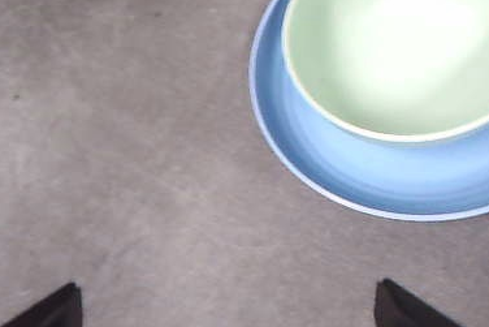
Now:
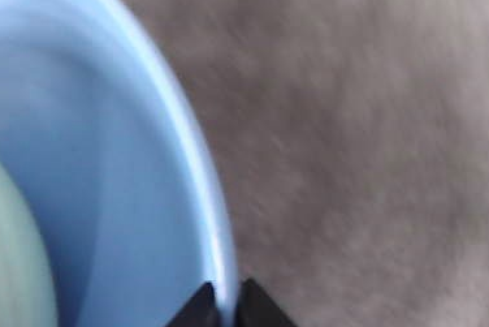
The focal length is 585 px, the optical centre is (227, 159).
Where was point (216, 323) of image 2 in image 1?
on the gripper
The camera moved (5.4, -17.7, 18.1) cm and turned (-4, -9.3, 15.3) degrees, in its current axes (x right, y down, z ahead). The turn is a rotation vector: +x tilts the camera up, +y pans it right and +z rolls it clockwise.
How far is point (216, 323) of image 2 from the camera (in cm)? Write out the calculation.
Same point in image 1: it moves with the camera, so can't triangulate
Estimated depth ≈ 10.4 cm
